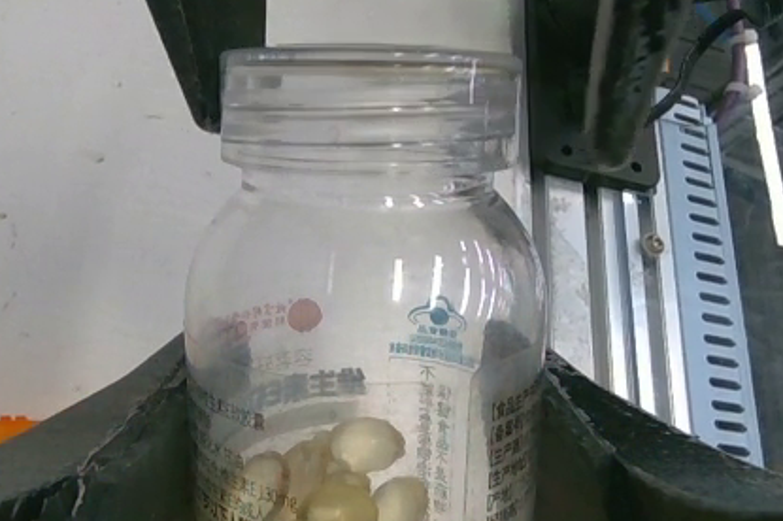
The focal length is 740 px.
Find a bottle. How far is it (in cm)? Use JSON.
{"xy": [366, 301], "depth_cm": 8.8}
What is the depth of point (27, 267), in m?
0.273
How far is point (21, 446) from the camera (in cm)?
8.3
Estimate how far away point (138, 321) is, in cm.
27.7
